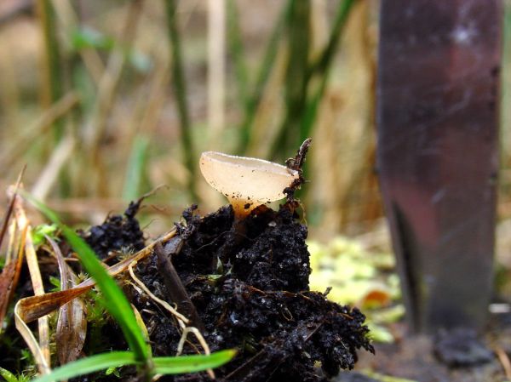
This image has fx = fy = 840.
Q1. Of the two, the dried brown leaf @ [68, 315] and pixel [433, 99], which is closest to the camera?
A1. dried brown leaf @ [68, 315]

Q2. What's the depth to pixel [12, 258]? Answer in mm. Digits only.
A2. 130

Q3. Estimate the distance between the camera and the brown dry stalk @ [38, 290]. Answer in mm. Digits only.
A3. 122

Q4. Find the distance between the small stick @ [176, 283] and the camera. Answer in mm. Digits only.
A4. 112

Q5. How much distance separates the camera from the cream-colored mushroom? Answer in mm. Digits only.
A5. 111

